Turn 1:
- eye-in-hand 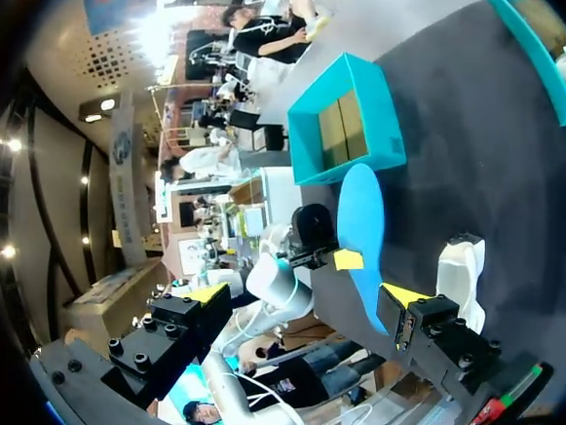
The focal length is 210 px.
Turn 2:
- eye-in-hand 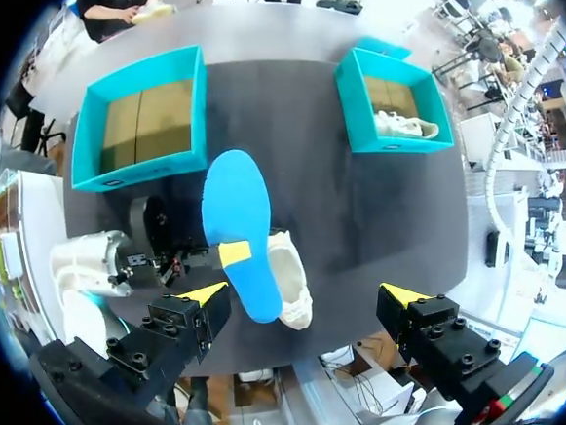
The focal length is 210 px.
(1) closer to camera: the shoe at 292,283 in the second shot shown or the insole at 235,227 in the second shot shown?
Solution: the insole
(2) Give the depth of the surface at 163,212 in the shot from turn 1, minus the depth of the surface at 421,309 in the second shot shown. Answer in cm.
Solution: 563.5cm
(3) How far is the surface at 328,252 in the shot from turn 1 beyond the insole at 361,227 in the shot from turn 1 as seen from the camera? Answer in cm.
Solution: 7.6cm
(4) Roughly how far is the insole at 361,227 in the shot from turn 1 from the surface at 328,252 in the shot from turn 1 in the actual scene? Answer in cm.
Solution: 9.3cm
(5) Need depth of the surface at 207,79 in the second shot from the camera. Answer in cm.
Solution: 48.4cm
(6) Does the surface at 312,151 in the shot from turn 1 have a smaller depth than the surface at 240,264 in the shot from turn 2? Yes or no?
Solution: no
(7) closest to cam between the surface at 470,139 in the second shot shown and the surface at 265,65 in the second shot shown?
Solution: the surface at 265,65 in the second shot shown
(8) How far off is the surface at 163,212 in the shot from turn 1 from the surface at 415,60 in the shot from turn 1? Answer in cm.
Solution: 678.0cm
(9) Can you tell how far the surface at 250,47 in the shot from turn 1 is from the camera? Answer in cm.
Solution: 127.1cm
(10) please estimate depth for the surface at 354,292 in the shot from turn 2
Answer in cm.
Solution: 58.3cm
